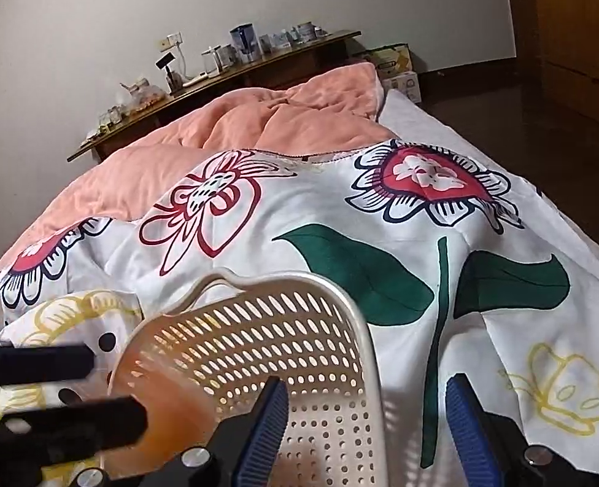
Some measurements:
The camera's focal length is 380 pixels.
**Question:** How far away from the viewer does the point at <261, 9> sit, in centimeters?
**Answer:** 225.7 centimeters.

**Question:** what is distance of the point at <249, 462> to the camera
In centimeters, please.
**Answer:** 7.7 centimeters.

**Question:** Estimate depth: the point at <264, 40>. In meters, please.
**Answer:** 2.315 meters.

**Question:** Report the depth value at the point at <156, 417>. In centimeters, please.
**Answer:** 19.8 centimeters.

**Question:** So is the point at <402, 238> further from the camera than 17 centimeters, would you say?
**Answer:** Yep.

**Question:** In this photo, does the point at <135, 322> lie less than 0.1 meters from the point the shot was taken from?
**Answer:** Nope.

